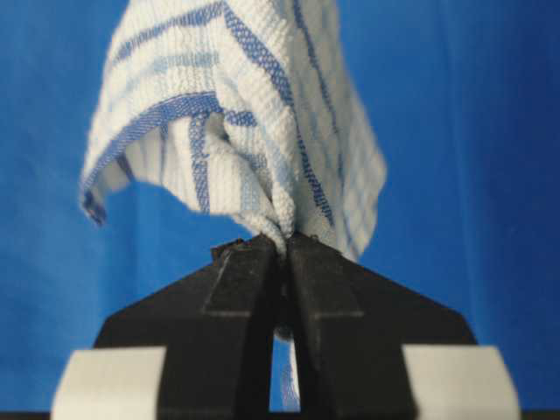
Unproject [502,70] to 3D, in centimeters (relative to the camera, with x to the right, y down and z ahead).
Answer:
(20.1, -13.1, 50.5)

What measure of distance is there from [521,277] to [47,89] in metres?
0.419

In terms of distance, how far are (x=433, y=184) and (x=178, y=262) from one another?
222 millimetres

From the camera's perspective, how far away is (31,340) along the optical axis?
0.429 metres

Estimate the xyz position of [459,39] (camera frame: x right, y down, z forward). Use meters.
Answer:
(0.164, -0.159, 0.507)

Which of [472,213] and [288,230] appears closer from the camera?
[288,230]

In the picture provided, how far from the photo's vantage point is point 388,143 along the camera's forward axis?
48.4 centimetres

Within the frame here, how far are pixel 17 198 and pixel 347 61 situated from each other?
29.6cm

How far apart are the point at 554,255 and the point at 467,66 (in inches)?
7.06

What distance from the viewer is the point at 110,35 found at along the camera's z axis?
480 mm

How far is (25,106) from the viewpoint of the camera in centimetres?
46.1

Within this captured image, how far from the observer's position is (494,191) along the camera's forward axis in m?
0.483

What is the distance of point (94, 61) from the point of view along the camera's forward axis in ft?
1.558

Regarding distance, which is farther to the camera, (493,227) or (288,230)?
(493,227)

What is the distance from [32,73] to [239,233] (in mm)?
215

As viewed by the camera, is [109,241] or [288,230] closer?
[288,230]

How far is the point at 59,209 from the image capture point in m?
0.450

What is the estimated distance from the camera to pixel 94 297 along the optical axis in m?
0.440

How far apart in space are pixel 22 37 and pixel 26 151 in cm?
9.9

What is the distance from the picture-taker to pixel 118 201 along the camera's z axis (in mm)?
456

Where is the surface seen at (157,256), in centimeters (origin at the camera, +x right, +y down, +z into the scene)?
(-9.4, 3.1, 45.2)
